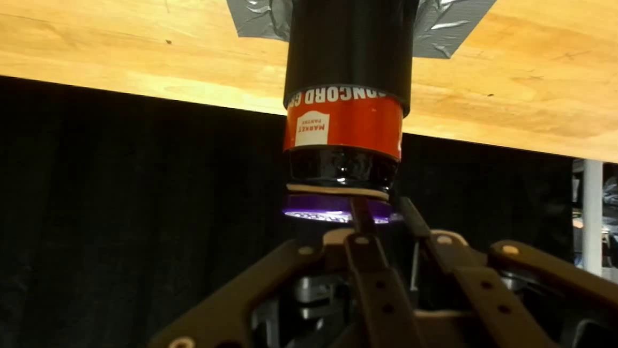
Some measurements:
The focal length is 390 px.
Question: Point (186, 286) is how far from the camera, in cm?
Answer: Roughly 65.0 cm from the viewpoint.

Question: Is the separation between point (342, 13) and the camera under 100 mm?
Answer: no

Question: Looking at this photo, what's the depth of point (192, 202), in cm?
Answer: The depth is 67.0 cm.

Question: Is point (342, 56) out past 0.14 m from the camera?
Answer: yes

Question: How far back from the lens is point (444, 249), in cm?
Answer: Maybe 12.0 cm.

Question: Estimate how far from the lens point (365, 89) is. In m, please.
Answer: I'd estimate 0.200 m.

